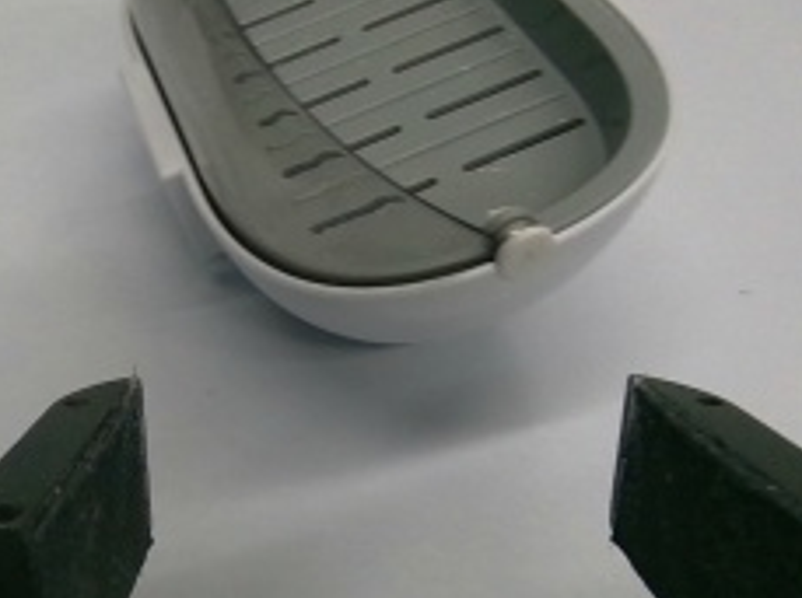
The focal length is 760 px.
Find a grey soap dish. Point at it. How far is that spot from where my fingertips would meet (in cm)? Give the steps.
Where the fingertips would meet: at (373, 428), depth ≈ 11.2 cm
Grey soap dish: at (404, 113), depth ≈ 15.4 cm
Forward = object depth - fingertip depth = 15.4 - 11.2 = 4.2 cm
Right of the fingertips ≈ 1.0 cm
Down from the fingertips ≈ -6.1 cm
Straight-line distance = √(forward² + right² + down²) = √(4.2² + 1.0² + (-6.1)²) = 7.5 cm
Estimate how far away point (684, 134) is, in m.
0.212
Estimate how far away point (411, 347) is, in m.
0.167
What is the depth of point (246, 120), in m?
0.154
